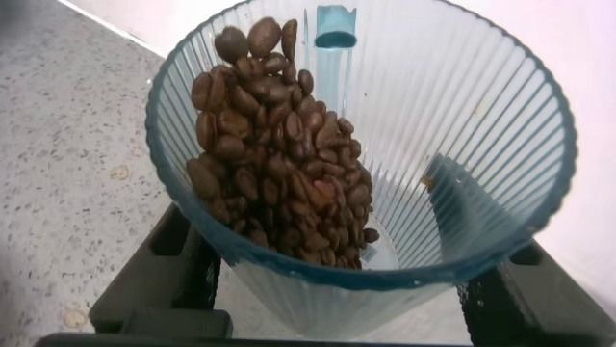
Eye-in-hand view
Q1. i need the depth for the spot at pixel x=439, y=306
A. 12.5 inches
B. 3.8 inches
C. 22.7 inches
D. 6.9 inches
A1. A.

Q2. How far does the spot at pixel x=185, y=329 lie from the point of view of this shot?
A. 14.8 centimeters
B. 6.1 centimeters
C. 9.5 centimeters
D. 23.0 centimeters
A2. B.

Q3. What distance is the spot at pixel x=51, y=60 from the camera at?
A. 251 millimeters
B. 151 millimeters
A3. A.

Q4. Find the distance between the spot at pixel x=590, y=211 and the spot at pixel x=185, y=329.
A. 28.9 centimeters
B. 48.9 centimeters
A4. B.

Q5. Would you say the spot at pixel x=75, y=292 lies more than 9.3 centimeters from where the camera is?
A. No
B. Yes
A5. B.

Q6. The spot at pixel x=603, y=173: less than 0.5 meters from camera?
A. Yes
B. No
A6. A.

